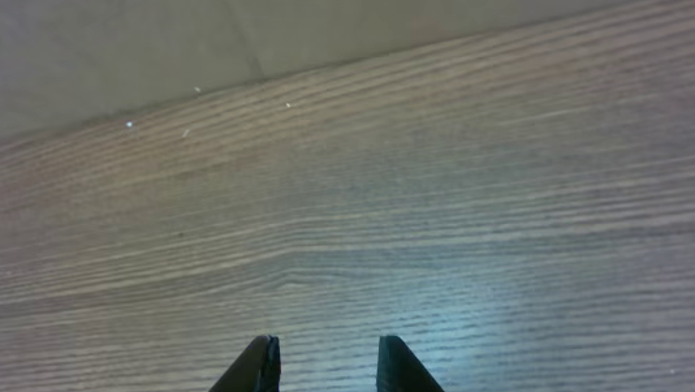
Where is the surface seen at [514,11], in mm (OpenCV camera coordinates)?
(116, -129, 304)

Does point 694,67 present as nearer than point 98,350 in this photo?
No

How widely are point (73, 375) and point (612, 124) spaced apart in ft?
1.22

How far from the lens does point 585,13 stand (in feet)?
1.03

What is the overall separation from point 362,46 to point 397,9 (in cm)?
3.7

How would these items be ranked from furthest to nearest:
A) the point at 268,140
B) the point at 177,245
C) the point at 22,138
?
1. the point at 22,138
2. the point at 268,140
3. the point at 177,245

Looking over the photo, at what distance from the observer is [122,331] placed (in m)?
0.26

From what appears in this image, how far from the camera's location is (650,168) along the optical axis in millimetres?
250

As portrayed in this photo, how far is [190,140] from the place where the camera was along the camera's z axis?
32.8cm

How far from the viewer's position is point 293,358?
23.4 cm

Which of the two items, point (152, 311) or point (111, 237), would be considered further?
point (111, 237)

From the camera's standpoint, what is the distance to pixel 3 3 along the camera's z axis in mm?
255

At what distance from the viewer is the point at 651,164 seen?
25.1cm

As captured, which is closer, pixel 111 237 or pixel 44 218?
pixel 111 237

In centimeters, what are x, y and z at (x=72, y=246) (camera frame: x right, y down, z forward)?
(-20.6, 3.8, 30.1)

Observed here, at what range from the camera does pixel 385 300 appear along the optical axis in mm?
240

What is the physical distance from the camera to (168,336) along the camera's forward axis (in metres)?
0.25

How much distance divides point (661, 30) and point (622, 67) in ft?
0.13

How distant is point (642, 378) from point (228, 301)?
0.22 meters

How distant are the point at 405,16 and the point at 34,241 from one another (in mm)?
324

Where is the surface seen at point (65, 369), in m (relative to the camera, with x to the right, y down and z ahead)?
(-0.181, 0.111, 0.255)

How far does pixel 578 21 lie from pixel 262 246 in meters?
0.27

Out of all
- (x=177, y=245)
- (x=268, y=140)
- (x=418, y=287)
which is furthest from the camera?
(x=268, y=140)
